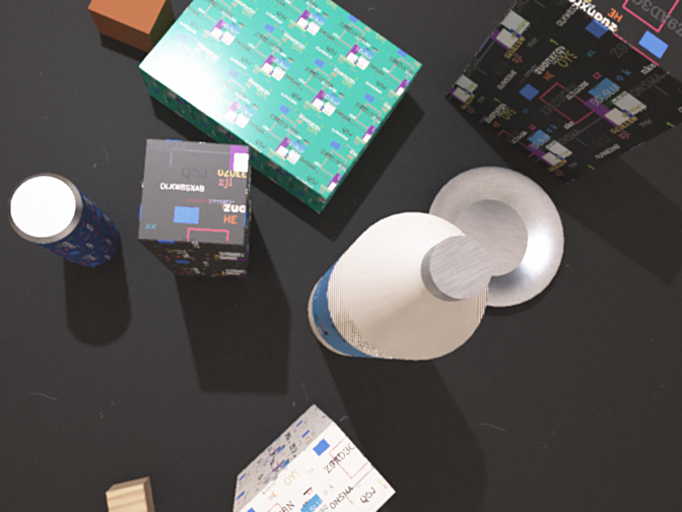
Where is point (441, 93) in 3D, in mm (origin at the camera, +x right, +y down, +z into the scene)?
(106, -170, 636)

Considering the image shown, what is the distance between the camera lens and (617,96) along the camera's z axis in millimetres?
486

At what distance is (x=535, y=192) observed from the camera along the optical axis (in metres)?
0.618

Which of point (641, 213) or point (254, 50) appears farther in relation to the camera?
point (641, 213)

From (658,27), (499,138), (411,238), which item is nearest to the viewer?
(411,238)

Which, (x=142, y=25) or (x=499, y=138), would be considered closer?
(x=142, y=25)

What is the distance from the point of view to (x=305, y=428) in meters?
0.491

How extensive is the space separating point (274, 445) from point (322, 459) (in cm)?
12.7

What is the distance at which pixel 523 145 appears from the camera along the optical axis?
0.626m

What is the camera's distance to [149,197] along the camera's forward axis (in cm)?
39.4

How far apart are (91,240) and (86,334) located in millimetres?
112

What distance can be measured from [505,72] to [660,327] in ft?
1.015

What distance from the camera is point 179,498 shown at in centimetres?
53.9

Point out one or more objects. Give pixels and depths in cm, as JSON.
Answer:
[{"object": "bottle", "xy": [403, 291], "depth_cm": 31.4}, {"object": "can", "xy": [62, 219], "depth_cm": 43.2}, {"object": "box", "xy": [197, 206], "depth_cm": 39.7}]

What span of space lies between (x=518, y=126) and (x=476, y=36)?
4.83 inches

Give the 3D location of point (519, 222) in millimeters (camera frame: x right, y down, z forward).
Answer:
(181, -34, 622)

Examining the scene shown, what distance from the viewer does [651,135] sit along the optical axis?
19.79 inches

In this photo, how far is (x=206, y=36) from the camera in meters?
0.547
